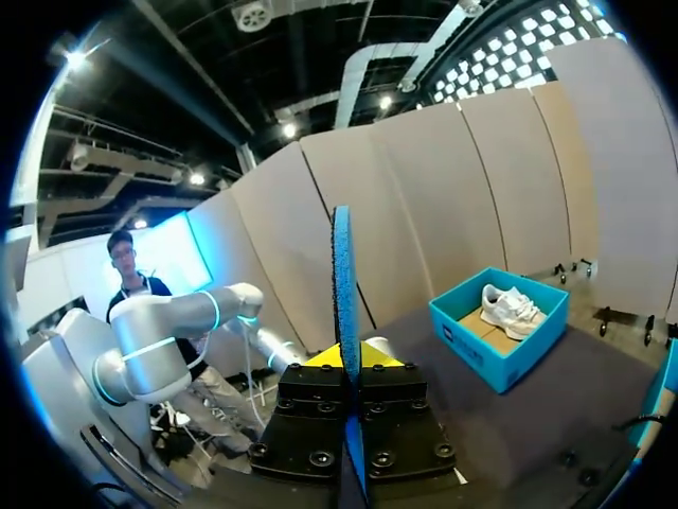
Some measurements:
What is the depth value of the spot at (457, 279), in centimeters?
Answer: About 194.2cm from the camera.
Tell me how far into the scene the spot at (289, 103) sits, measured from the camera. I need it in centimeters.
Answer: 462.0cm.
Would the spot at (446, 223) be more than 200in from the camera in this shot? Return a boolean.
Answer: False
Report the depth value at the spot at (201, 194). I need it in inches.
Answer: Looks like 215.3in.
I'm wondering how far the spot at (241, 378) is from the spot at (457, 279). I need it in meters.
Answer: Estimated: 2.569m.
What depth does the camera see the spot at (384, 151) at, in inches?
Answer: Maybe 66.4in.
